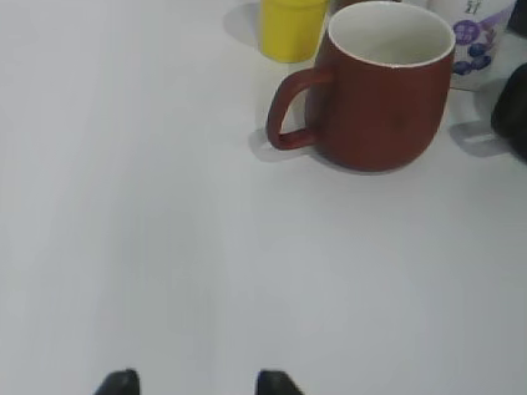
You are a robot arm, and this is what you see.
**What's the actual width across the red cup at (375, 104)? Don't use digits.**
nine centimetres

**Which is farther out, the red cup at (375, 104) or the yellow paper cup at (295, 0)?**
the yellow paper cup

**From where this photo was taken, how far away is the small white bottle? Don't use digits.**
forty-three centimetres

